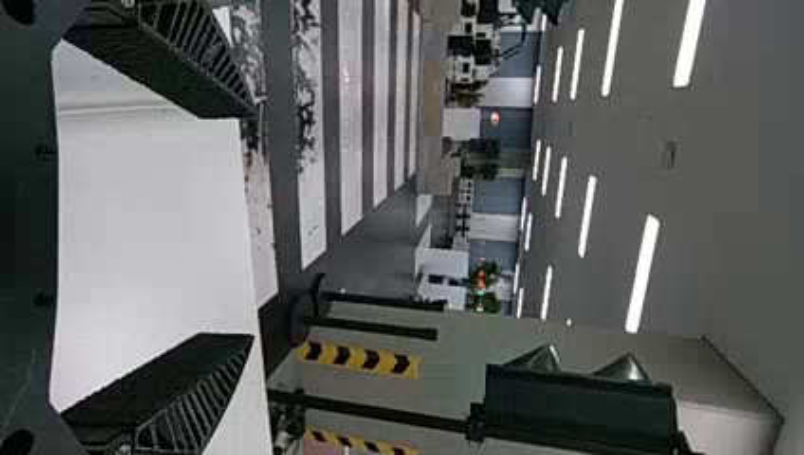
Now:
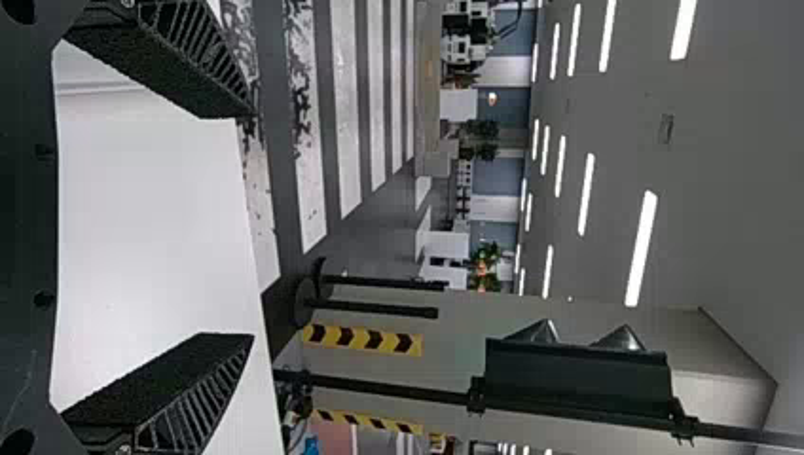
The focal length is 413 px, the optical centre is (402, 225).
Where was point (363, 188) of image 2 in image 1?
[364, 204]
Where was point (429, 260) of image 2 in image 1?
[428, 278]
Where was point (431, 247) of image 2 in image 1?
[430, 264]
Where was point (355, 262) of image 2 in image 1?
[354, 277]
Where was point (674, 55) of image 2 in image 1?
[676, 83]
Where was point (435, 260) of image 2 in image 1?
[433, 278]
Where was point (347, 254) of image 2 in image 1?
[347, 270]
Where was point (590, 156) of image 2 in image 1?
[592, 178]
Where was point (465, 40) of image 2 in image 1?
[469, 61]
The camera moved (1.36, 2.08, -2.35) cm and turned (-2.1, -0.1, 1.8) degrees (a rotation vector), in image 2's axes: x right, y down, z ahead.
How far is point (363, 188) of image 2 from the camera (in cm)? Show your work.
In image 1: (364, 204)
Lens distortion: small
Without the rotation = (364, 204) rotated by (2.1, 0.1, -1.8) degrees = (364, 190)
Shift in y = 190 - 188 = 2 px, too small to triangulate
Estimated depth ≈ 393.1 cm
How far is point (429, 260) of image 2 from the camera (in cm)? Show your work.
In image 1: (428, 278)
Lens distortion: small
Without the rotation = (428, 278) rotated by (2.1, 0.1, -1.8) degrees = (430, 262)
Shift in y = 262 - 260 = 2 px, too small to triangulate
Estimated depth ≈ 795.9 cm
